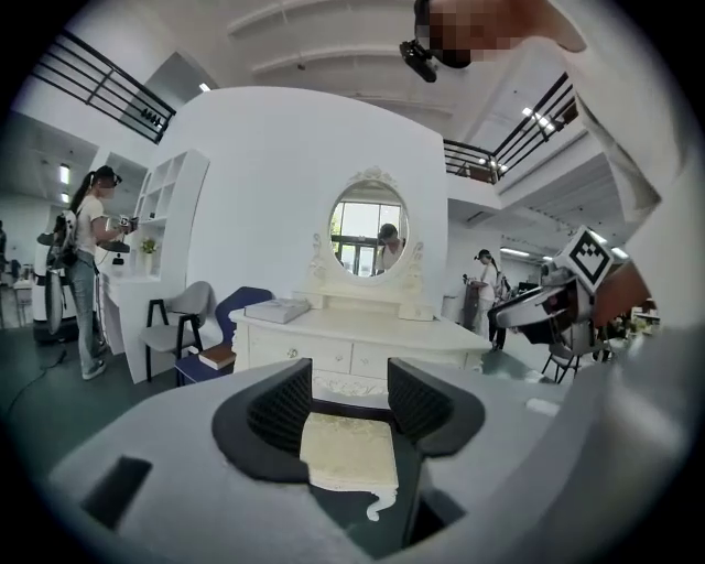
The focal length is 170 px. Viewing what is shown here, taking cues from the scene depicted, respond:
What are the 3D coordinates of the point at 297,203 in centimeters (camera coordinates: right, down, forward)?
(-34.3, -47.0, 97.5)

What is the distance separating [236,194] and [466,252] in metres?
4.390

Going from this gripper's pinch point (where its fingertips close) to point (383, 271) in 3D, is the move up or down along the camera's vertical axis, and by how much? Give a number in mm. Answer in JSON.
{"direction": "up", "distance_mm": 86}

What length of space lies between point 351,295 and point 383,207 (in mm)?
561

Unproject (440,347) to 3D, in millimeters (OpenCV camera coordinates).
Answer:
(275, 221, 462)

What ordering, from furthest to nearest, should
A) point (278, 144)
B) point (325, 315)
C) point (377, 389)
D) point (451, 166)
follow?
point (451, 166), point (278, 144), point (325, 315), point (377, 389)

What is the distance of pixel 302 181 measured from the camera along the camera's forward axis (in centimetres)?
97.3

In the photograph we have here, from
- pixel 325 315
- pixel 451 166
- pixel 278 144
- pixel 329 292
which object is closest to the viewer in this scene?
pixel 325 315

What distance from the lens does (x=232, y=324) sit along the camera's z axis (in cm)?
88.6

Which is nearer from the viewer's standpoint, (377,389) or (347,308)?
(377,389)

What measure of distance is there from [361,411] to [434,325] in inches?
18.91

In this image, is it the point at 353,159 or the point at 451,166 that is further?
the point at 451,166

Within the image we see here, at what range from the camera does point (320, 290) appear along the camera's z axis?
900 mm

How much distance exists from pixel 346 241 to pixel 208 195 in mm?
1296

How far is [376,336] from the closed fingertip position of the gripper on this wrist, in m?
0.435

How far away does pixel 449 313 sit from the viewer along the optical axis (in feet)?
11.420

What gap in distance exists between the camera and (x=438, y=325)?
714mm

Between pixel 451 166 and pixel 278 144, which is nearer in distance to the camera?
pixel 278 144

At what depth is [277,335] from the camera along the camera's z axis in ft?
1.718

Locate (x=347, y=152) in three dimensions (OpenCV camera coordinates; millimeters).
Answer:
(-30, -820, 941)

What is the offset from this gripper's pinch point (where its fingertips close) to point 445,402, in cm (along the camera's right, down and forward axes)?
(2.5, -0.9, -6.4)

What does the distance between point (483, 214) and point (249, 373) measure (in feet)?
13.581

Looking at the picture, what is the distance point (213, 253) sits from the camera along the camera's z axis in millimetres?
1060

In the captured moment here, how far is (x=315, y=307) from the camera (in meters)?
0.825

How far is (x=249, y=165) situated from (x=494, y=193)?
360.8 cm

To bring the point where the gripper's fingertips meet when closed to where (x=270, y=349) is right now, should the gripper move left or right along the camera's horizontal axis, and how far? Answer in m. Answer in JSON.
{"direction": "left", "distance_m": 0.296}

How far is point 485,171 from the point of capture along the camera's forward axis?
245.9 centimetres
